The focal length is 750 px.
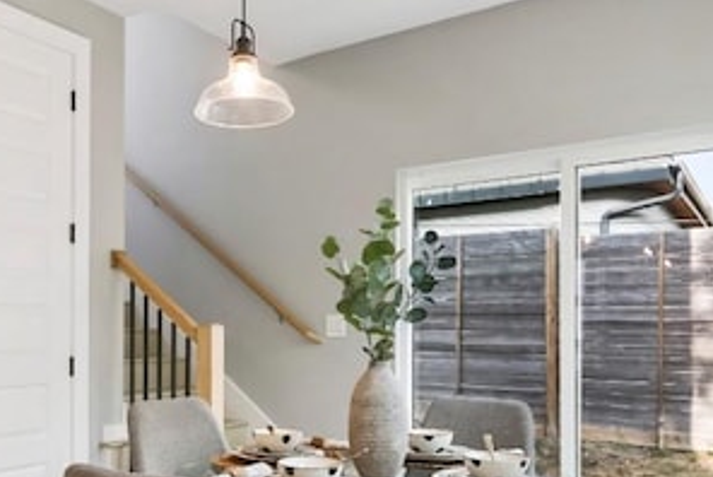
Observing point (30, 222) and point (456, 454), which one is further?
point (30, 222)

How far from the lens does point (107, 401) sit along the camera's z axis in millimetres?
3467

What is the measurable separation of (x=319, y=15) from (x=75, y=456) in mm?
2449

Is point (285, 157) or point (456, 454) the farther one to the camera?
point (285, 157)

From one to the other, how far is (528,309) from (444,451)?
5.57 ft

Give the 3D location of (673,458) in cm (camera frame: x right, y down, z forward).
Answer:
(136, 98, 345)

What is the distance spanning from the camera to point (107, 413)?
346 centimetres

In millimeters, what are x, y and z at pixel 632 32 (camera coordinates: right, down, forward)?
(1162, -873, 3608)

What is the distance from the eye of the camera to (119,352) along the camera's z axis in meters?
3.56

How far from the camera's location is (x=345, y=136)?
426cm

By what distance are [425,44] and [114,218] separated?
182cm

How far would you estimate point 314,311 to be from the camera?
13.8ft

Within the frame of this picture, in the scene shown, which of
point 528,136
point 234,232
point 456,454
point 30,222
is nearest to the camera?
point 456,454

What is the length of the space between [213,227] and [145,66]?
142 cm

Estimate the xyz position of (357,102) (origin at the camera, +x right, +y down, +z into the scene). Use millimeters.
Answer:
(-18, -728, 4245)

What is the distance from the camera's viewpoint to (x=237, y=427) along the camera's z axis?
425 cm

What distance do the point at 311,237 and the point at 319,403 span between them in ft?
3.08

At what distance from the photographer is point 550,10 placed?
3785 mm

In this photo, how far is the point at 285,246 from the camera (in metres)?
4.37

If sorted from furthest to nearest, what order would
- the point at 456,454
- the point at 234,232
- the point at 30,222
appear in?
1. the point at 234,232
2. the point at 30,222
3. the point at 456,454

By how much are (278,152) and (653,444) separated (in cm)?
246

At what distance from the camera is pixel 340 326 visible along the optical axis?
410cm
